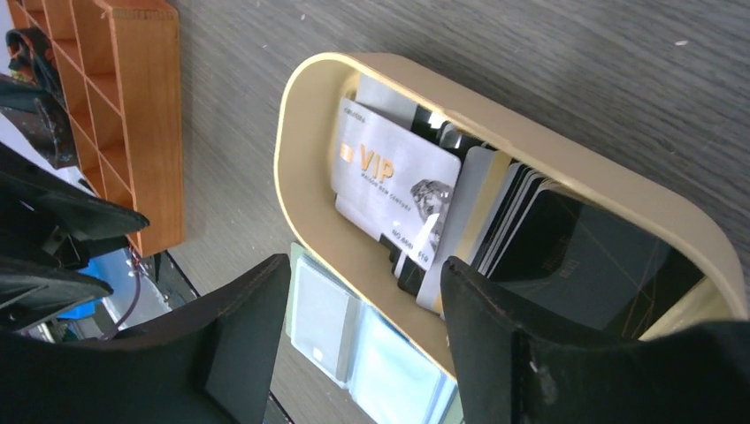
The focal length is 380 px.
Input: How much left-right adjustment before the fingers are lined up with the white VIP card at (394, 177) in inches? Answer in a sentence.
Output: It's 0.6 inches right.
Input: how far do I still have to push forward to be even with the white VIP card at (394, 177)
Answer in inches. Tell me briefly.
Output: 1.7 inches or so.
